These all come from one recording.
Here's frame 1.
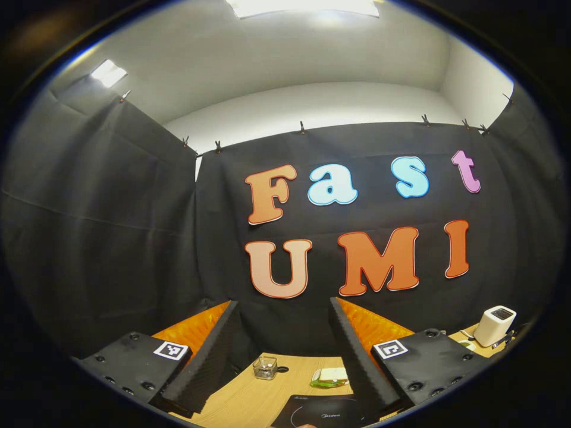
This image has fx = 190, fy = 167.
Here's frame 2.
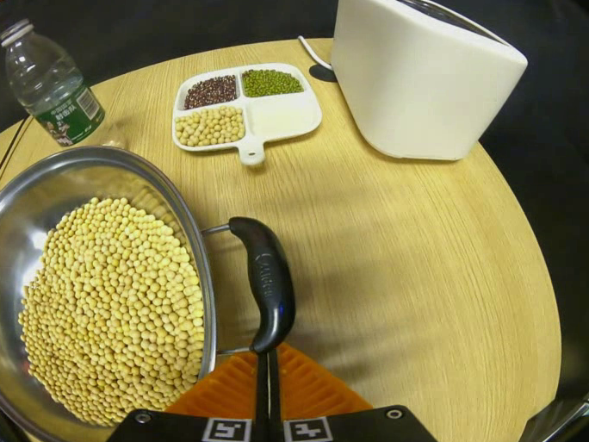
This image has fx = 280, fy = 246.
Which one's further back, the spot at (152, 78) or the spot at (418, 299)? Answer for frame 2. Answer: the spot at (152, 78)
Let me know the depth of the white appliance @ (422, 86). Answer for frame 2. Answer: 157 mm
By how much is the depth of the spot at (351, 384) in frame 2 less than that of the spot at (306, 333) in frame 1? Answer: 506 mm
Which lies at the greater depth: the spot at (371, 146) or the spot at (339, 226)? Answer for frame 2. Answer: the spot at (371, 146)
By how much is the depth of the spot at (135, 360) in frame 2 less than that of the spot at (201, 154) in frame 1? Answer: 841 mm
